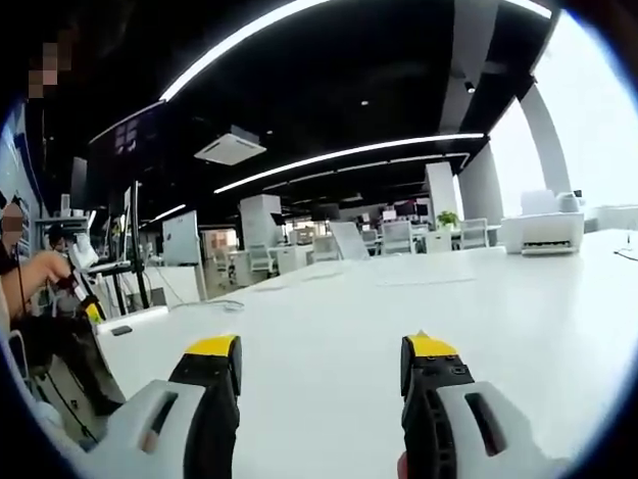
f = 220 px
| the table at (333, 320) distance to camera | 0.4 m |
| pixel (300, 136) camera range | 3.6 m |
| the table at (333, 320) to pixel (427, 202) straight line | 5.7 m |
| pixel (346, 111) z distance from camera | 2.9 m |
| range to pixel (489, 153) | 3.3 m |
